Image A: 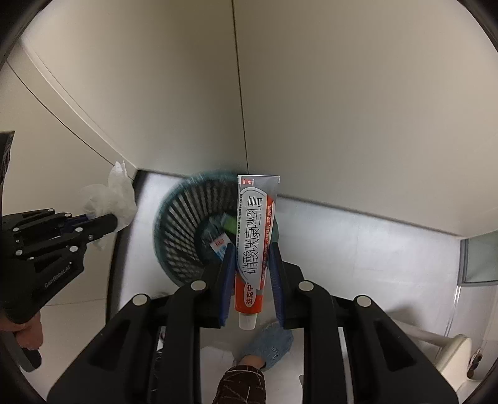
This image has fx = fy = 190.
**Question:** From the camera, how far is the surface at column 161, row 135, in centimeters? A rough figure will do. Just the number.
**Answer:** 35

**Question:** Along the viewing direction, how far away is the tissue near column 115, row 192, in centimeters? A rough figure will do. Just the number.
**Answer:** 15

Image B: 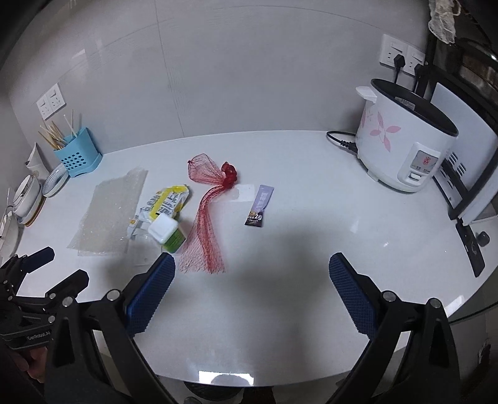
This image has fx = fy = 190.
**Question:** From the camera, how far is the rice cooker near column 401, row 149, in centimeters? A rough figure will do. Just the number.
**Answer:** 27

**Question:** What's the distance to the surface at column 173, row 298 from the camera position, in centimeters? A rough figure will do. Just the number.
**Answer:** 25

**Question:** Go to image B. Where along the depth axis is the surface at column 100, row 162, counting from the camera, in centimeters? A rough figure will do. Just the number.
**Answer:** 48

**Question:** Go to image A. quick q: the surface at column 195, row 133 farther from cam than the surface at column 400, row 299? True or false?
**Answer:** false

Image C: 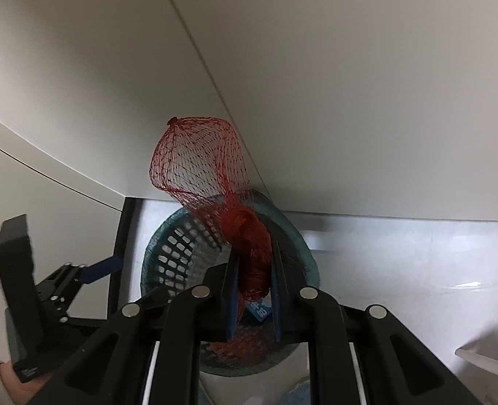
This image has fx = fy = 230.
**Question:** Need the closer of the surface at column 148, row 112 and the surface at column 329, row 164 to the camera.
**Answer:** surface at column 148, row 112

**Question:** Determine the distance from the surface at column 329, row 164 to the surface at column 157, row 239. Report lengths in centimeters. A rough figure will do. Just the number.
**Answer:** 29

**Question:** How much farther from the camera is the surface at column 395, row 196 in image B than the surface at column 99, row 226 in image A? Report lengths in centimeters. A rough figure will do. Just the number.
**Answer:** 22

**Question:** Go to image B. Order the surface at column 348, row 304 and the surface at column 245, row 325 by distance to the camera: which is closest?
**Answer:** surface at column 348, row 304

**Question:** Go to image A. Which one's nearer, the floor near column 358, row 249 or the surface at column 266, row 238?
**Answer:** surface at column 266, row 238

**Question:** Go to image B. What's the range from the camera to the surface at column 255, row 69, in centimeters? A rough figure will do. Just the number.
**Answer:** 36

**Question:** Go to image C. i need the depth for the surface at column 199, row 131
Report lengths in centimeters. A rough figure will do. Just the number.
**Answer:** 14

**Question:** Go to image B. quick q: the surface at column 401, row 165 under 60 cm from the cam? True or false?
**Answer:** true

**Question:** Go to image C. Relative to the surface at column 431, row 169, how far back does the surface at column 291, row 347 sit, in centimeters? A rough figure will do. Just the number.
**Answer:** 5

